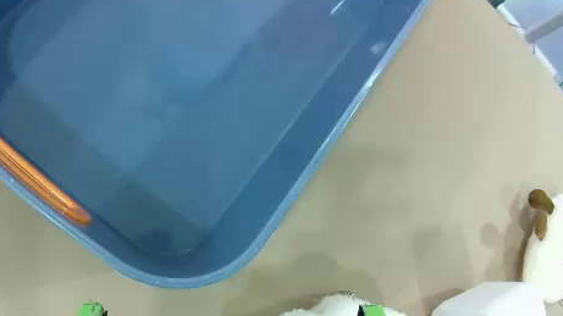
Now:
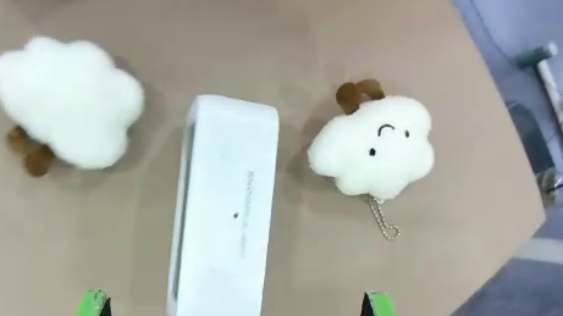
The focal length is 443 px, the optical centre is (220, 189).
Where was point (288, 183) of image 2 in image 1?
hidden
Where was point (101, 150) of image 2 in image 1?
out of view
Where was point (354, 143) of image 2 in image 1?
out of view
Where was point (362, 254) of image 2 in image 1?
out of view
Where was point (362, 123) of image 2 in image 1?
out of view
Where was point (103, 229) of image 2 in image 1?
out of view
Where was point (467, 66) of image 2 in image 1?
out of view
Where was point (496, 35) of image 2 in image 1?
out of view
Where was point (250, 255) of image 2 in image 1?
out of view
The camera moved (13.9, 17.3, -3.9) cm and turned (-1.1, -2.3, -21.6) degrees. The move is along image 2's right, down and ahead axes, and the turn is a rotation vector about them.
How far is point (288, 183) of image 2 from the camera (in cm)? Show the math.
Same point in image 1: hidden, so can't triangulate
Depth by eye ≈ 31.8 cm
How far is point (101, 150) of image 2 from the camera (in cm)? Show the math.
Same point in image 1: out of view, so can't triangulate
Depth by eye ≈ 26.5 cm
